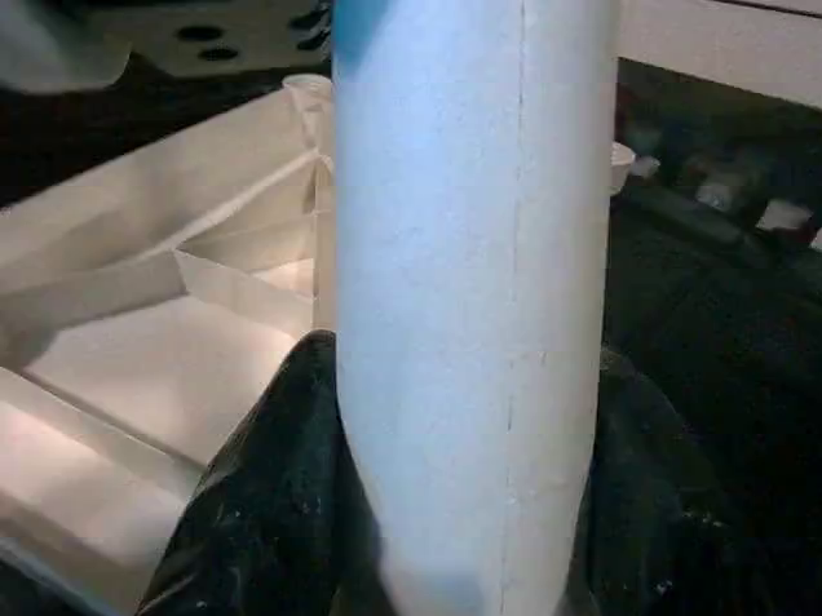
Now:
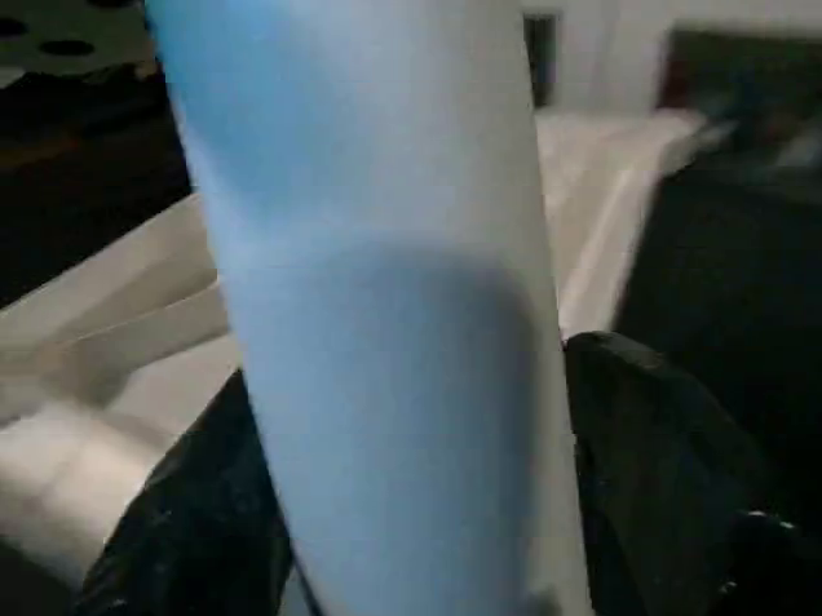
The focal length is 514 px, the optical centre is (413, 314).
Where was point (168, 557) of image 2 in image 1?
on the gripper
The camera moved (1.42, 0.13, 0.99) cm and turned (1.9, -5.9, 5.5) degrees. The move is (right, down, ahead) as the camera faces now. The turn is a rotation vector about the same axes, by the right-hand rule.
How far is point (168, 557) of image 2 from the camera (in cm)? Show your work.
Match in image 1: it moves with the camera, so can't triangulate
Depth by eye ≈ 5.6 cm
